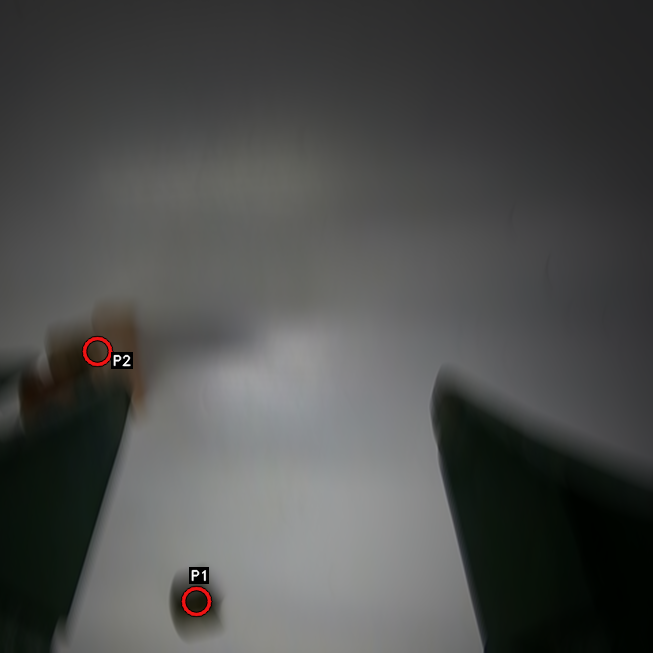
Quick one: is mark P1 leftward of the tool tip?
yes

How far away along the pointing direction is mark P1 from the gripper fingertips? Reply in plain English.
1.9 cm or so.

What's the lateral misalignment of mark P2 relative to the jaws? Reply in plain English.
Probably 12.4 cm to the left.

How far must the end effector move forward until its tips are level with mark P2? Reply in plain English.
That'd be 12.2 cm.

